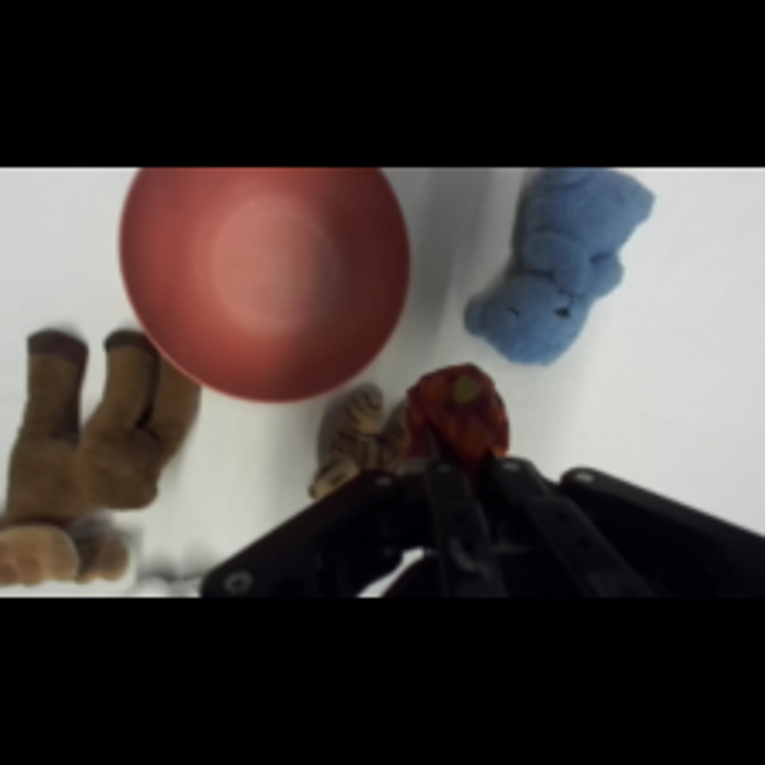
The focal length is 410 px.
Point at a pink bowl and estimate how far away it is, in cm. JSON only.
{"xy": [254, 281], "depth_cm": 31.3}
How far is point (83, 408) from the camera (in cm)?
32.3
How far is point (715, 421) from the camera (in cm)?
38.0
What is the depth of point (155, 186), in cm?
25.3
